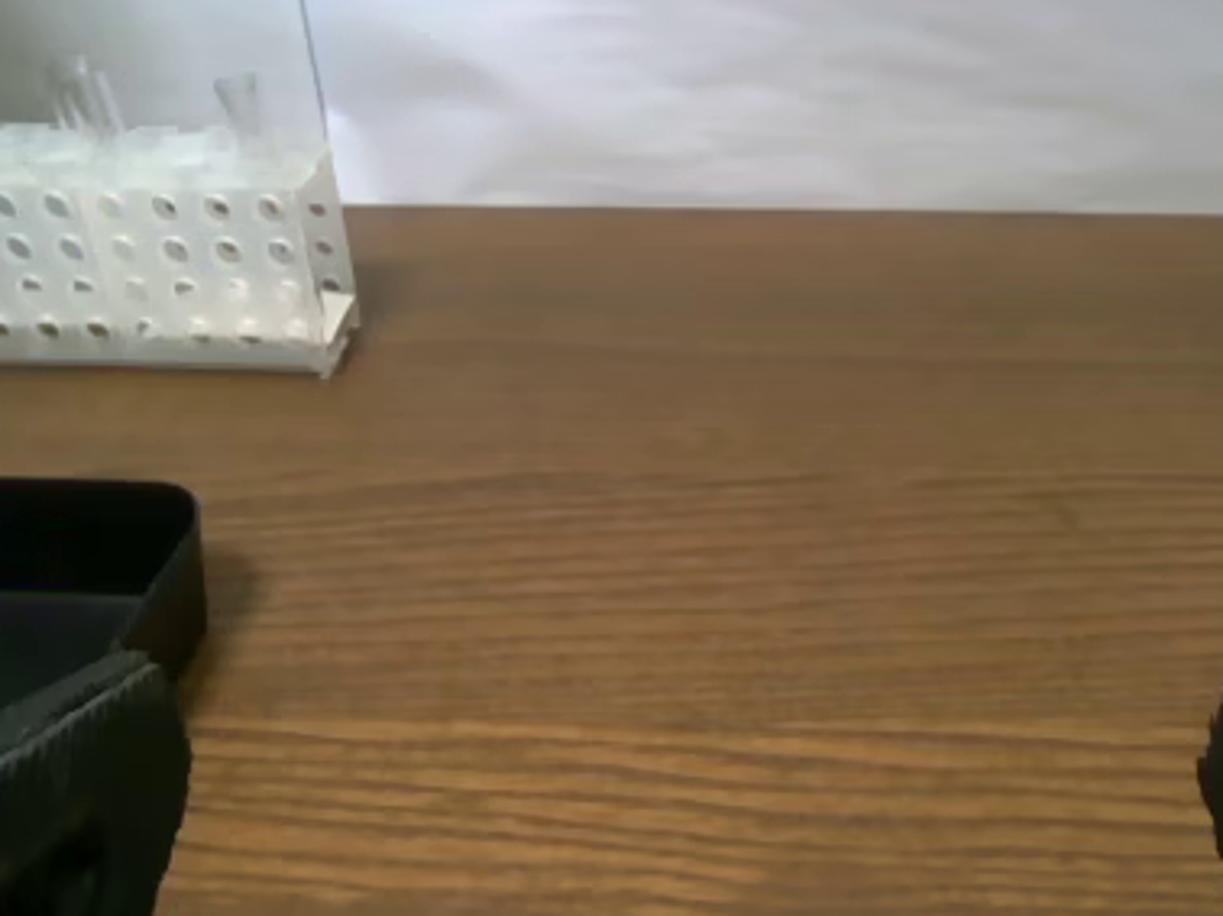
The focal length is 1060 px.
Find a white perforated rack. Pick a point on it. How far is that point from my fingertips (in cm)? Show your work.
Where the fingertips would meet: at (701, 712), depth: about 9.8 cm
White perforated rack: at (131, 247), depth: about 43.9 cm
Forward = object depth - fingertip depth = 43.9 - 9.8 = 34.1 cm
Right of the fingertips: about -23.7 cm
Down from the fingertips: about -9.2 cm
Distance = sqrt(forward^2 + right^2 + down^2) = sqrt(34.1^2 + (-23.7)^2 + (-9.2)^2) = 42.5 cm
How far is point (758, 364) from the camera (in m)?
0.48
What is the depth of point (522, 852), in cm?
27.2
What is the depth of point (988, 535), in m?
0.38
